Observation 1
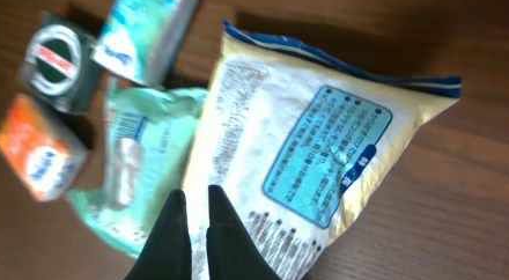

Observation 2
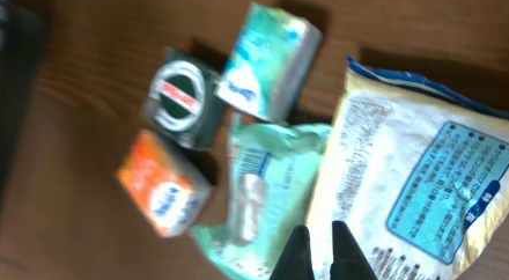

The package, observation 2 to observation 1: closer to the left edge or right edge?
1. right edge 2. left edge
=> 2
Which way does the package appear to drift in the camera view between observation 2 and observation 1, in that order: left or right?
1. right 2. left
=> 2
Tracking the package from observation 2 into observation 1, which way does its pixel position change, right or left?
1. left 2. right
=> 1
